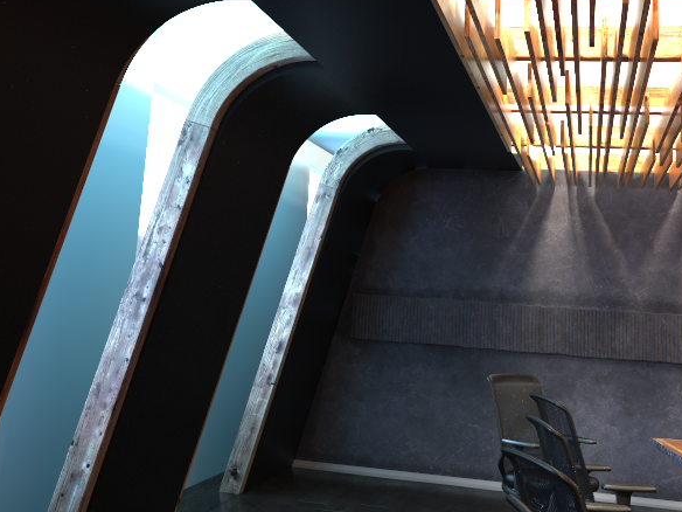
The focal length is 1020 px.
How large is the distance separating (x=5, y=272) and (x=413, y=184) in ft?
22.3

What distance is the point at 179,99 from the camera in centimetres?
886

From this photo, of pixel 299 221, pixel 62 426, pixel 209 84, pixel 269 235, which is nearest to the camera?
pixel 209 84

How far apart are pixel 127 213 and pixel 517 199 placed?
4.40 meters

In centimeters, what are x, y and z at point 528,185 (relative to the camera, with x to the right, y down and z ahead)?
(191, -72, 1059)

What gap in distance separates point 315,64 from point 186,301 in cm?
172

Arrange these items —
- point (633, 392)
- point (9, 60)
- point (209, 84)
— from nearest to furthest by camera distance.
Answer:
point (9, 60)
point (209, 84)
point (633, 392)

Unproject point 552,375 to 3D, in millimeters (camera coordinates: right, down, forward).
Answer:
(2055, 1124, 10468)

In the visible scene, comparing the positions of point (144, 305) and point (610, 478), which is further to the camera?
point (610, 478)

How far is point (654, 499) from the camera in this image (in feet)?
33.5

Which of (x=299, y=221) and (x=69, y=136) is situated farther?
(x=299, y=221)

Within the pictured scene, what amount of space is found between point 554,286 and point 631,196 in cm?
118

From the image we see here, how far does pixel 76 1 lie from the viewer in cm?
411

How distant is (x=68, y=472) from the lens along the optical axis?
6.21m

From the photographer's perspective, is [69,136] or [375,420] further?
[375,420]

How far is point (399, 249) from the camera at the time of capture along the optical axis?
1086 centimetres

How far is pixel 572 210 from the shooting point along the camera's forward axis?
1048 centimetres

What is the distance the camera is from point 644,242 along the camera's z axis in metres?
10.3

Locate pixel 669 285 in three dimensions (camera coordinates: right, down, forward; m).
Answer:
(3.17, 0.26, 10.24)

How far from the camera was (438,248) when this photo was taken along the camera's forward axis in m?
10.8

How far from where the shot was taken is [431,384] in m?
10.7

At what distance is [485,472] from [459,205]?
2570 mm

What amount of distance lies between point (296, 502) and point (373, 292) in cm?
245
